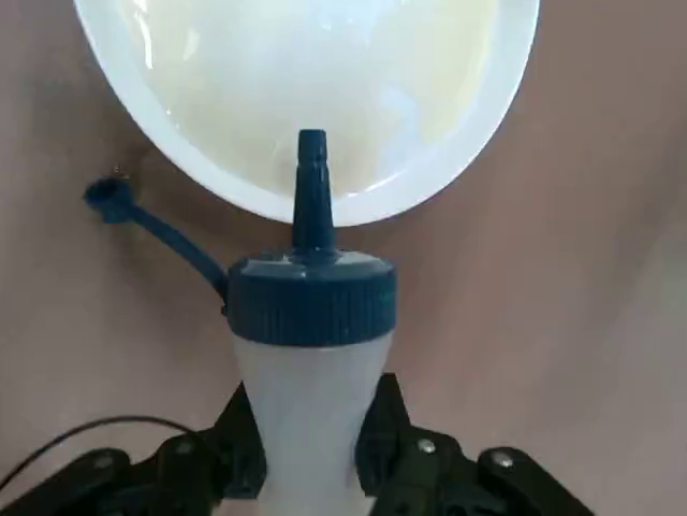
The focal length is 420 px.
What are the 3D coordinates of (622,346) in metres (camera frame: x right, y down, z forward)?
(0.225, 0.069, 0.336)

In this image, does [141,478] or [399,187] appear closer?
[141,478]

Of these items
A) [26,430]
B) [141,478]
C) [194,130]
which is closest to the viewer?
[141,478]

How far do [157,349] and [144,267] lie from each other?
4.4 cm

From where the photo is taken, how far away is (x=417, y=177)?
0.199m

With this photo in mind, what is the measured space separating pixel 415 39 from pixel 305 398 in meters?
0.169

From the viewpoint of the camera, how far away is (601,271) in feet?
0.972

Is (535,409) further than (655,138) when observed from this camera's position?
Yes

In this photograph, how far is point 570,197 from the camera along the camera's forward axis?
262 mm

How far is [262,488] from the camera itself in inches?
4.39

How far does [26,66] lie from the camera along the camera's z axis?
150mm

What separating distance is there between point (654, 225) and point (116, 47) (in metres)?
0.345

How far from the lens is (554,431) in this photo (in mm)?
343

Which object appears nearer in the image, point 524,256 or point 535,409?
point 524,256

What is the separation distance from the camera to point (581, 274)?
0.951 ft

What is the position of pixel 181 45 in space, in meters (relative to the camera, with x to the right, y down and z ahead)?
(-0.064, -0.084, 0.160)

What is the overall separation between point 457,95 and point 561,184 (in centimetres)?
10.4

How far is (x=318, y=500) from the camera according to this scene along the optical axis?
0.108 meters

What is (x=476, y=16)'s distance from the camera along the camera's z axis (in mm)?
189

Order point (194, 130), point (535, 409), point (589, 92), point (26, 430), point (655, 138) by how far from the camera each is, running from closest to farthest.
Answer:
point (194, 130), point (26, 430), point (589, 92), point (655, 138), point (535, 409)

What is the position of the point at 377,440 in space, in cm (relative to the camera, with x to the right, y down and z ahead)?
(0.8, 4.6, 10.7)

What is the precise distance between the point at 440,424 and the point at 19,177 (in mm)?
276

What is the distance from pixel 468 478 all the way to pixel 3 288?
19.1 cm
